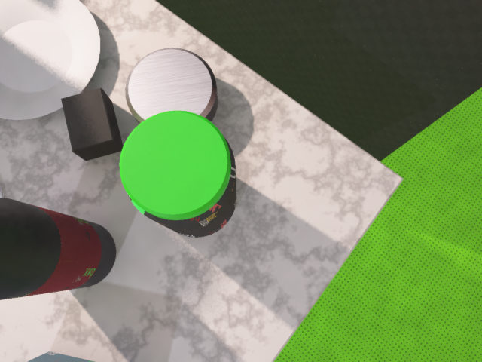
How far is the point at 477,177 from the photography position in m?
1.11

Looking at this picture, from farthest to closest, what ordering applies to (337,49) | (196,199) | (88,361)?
1. (337,49)
2. (88,361)
3. (196,199)

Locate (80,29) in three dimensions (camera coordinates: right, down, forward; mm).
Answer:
(-163, -154, 398)

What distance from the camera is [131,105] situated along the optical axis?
357 millimetres

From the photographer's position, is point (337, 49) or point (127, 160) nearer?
point (127, 160)

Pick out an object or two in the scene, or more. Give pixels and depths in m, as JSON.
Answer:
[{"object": "block", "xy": [92, 124], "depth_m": 0.354}, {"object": "jar", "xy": [180, 173], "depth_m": 0.240}]

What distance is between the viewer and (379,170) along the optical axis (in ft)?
1.25

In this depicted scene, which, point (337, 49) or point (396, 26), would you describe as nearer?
point (396, 26)

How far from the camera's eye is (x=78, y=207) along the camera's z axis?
1.221ft

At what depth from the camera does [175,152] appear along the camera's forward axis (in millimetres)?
243

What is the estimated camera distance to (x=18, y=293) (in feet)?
0.75

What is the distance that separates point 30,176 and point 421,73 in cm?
42.7

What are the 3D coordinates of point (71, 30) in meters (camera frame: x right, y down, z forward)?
(-0.175, -0.154, 0.403)

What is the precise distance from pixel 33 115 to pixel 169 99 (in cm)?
13.4

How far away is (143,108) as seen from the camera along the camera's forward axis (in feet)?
1.17

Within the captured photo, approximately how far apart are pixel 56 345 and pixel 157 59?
0.896 ft

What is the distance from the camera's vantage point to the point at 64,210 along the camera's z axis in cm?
37.1

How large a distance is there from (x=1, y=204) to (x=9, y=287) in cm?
4.7
